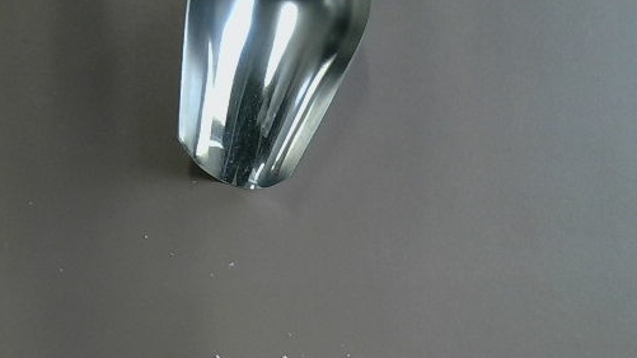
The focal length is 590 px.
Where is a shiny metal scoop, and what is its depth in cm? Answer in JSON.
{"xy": [275, 29], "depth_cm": 32.3}
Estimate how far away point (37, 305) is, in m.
0.352
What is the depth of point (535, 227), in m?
0.346
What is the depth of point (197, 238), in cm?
35.0
